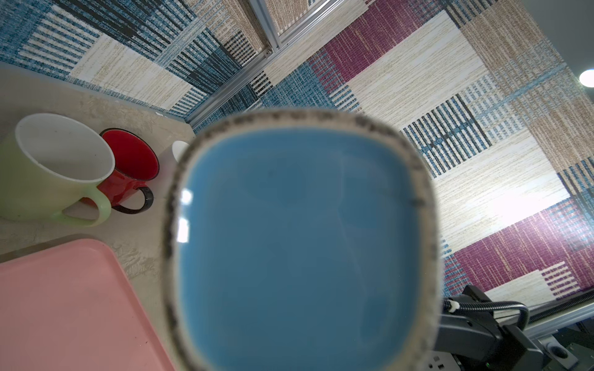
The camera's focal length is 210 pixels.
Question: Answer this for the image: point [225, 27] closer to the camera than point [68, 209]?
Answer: No

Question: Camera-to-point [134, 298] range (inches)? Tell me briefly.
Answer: About 11.4 inches from the camera.

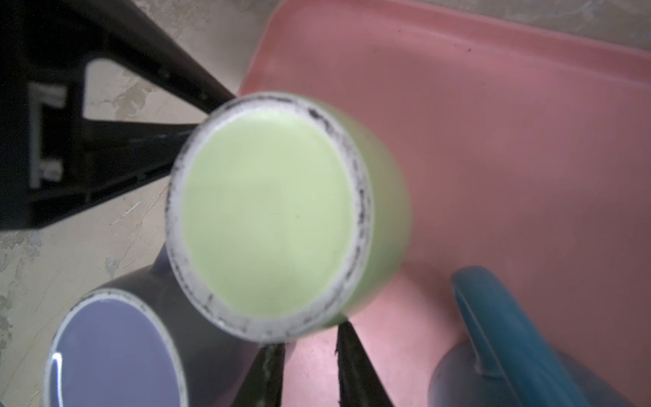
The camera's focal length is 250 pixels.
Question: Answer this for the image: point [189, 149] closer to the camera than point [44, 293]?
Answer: Yes

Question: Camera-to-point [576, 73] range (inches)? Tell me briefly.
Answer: About 5.3 inches from the camera.

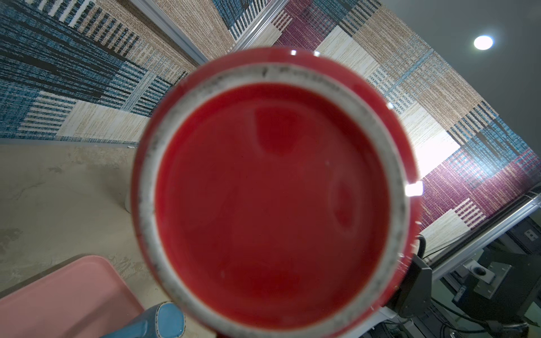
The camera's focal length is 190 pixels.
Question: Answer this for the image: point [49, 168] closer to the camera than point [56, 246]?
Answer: No

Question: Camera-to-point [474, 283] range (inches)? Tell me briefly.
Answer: About 24.6 inches from the camera.

